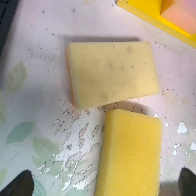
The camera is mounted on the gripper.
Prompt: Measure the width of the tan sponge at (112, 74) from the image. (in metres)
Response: 0.07 m.

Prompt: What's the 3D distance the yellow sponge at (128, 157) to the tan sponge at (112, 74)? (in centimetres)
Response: 9 cm.

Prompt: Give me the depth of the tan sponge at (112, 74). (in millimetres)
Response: 187 mm.

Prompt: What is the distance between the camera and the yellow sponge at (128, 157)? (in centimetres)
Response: 18 cm.

